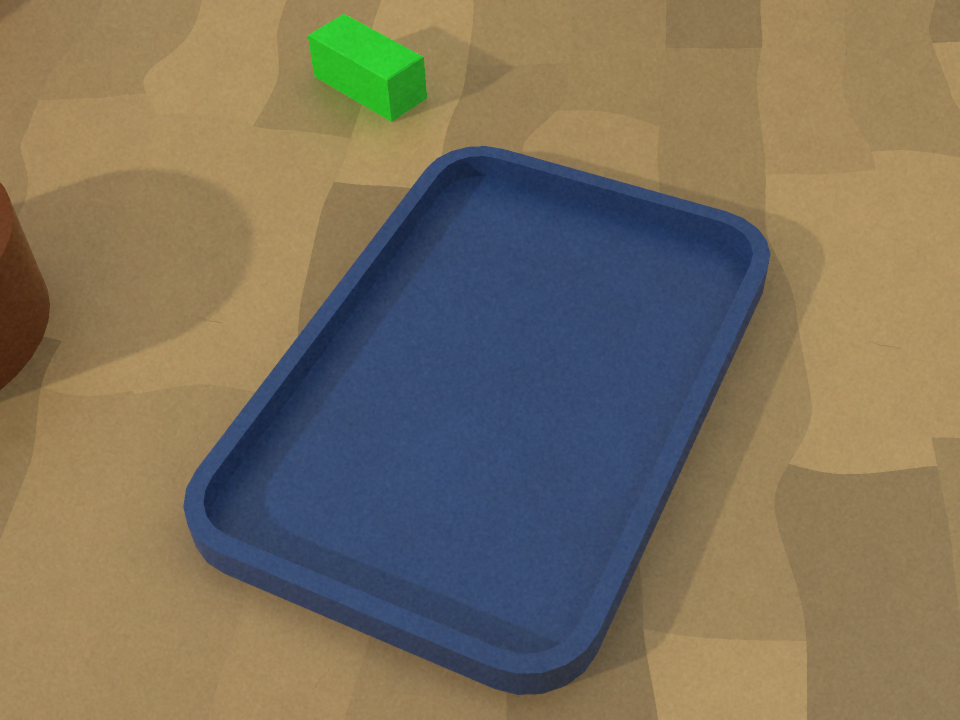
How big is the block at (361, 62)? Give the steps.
Real span ≈ 6.2 cm
Edges: (311, 33), (425, 99)
Apparent span = sqrt((425 - 311)^2 + (99 - 33)^2) = 132 px
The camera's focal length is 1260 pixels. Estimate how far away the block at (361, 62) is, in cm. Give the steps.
Distance from the camera = focal length * real span / apparent span = 1260 * 6.2 / 132 = 59.2 cm
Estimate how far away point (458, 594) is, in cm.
41.4
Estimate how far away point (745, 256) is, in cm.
51.0
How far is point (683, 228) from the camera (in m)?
0.52
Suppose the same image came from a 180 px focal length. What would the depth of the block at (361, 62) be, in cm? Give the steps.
Distance from the camera = focal length * real span / apparent span = 180 * 6.2 / 132 = 8.5 cm
